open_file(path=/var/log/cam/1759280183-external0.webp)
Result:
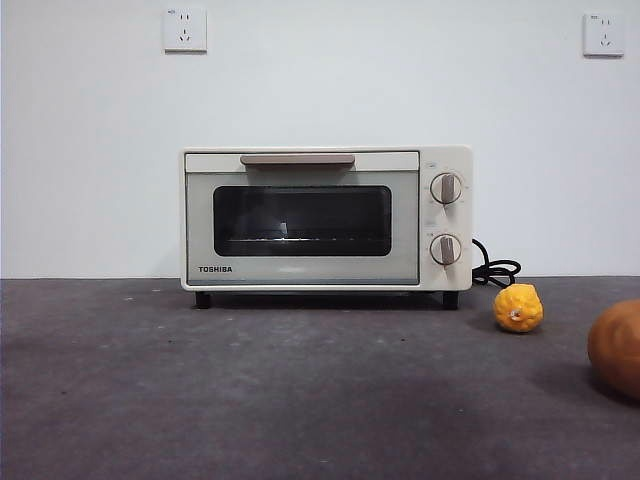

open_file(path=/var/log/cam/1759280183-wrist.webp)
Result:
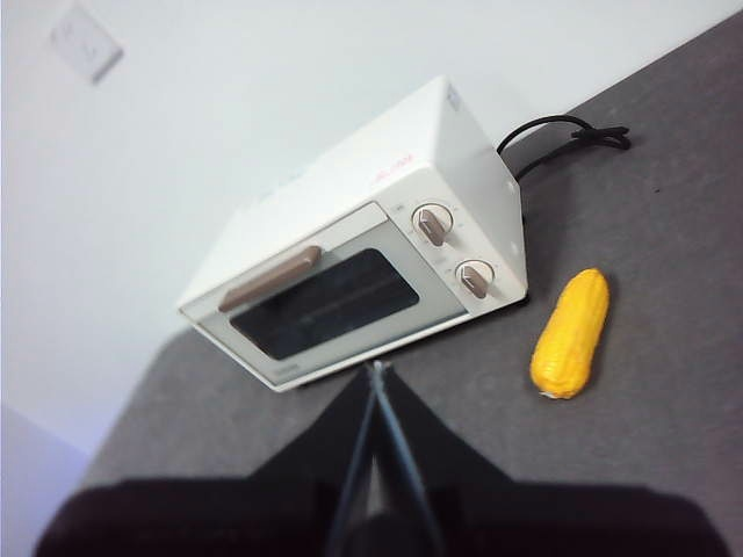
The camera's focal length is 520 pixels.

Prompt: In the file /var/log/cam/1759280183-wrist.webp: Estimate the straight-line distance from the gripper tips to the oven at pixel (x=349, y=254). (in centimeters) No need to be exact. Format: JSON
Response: {"estimate_cm": 39}

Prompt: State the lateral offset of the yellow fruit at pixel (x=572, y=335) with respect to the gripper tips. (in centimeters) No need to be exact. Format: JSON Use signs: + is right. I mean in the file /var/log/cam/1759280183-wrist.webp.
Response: {"right_cm": 16}

